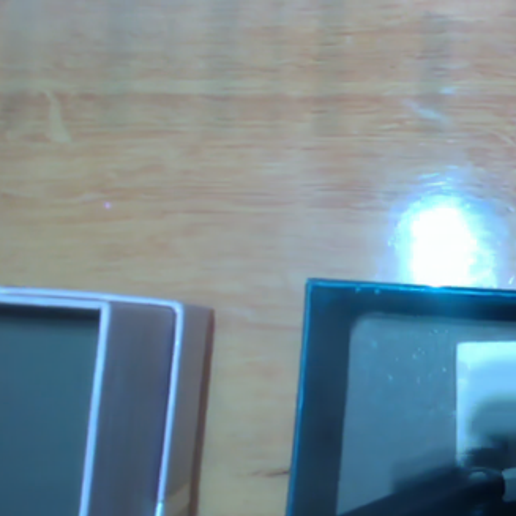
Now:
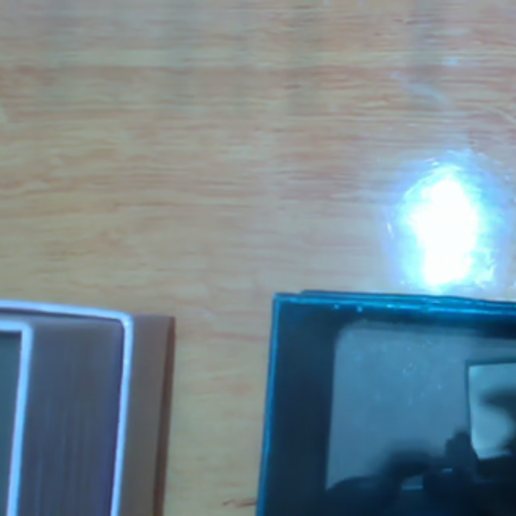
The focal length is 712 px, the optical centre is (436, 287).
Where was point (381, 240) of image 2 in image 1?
[393, 243]
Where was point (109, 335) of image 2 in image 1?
[164, 319]
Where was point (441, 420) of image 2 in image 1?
[444, 397]
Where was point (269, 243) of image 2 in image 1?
[296, 246]
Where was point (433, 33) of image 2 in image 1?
[439, 67]
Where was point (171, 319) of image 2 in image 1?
[211, 311]
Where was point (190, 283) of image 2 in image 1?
[227, 280]
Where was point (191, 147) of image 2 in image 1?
[230, 163]
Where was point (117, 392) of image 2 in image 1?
[168, 368]
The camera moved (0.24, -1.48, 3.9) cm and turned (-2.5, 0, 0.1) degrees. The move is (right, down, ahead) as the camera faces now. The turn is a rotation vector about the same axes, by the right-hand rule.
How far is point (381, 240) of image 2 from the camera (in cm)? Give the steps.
Same point in image 1: (393, 243)
Lens distortion: small
Without the rotation = (393, 243) rotated by (2.5, 0, -0.1) degrees = (393, 212)
Disparity in y = 212 - 240 = -28 px
Pixels from centre = 212 - 287 = -75 px
Depth = (focal length · move down - pixels from centre · move ahead) / disparity = (712 · (-1.48) - (-75) · 3.9) / (-28) = (-1053.76 - (-292.5)) / (-28) = -761.26 / (-28) = 27.2 cm
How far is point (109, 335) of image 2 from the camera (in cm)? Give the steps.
Same point in image 1: (164, 319)
Lens distortion: small
Without the rotation = (164, 319) rotated by (2.5, 0, -0.1) degrees = (164, 288)
Disparity in x = 164 - 109 = 55 px
Pixels from centre = 164 - 436 = -272 px
Depth = (focal length · move right - pixels from centre · move ahead) / disparity = (712 · 0.24 - (-272) · 3.9) / 55 = (170.88 - (-1060.8)) / 55 = 1231.68 / 55 = 22.4 cm
